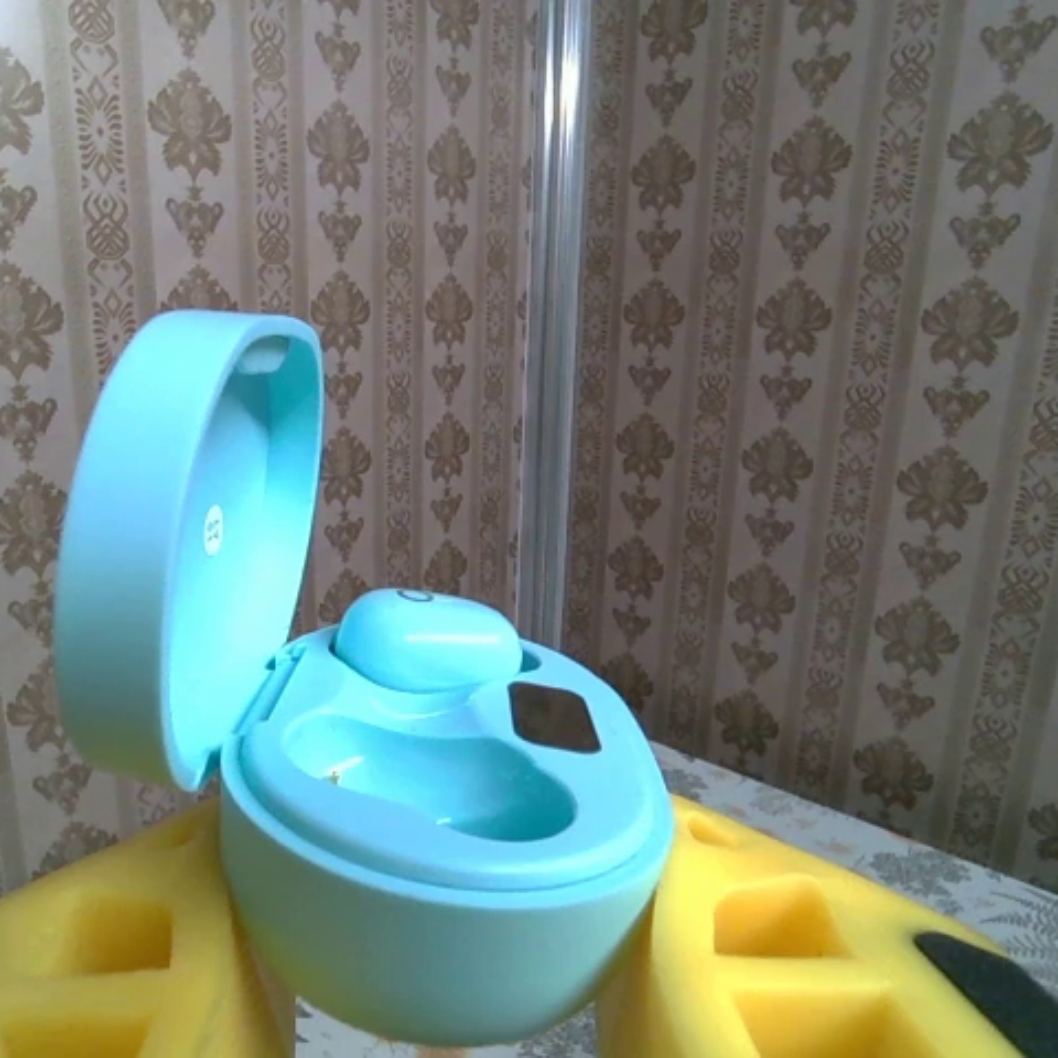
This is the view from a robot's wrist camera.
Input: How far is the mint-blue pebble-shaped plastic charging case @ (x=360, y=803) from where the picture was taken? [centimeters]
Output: 6.4 centimetres
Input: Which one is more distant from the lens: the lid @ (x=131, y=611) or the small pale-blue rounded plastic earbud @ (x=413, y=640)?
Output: The small pale-blue rounded plastic earbud
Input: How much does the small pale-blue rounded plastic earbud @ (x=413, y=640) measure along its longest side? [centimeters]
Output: 2.0 centimetres
